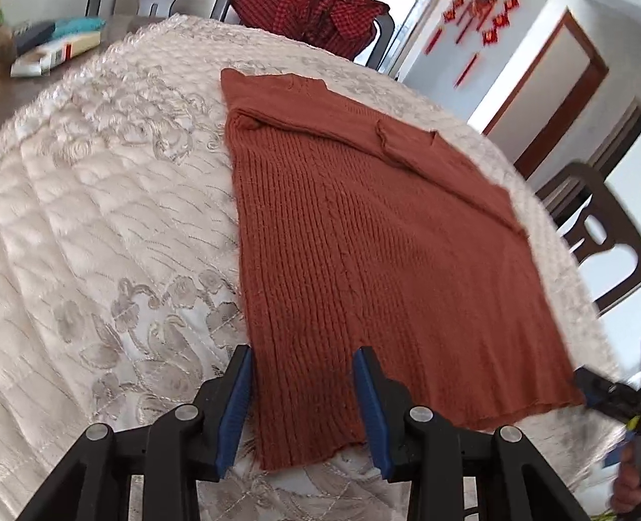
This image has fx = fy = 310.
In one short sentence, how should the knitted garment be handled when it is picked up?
Grip the fabric gently and lift it slowly to avoid stretching the knit.
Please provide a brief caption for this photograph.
Folded garment on a quilted tablecloth
For this image, determine the depth of the surface at (x=154, y=439). Use a full sentence.
The surface at (x=154, y=439) lies at roughly 2.3 in from the camera.
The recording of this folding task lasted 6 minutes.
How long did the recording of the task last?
6 minutes
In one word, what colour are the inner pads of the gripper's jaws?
Blue
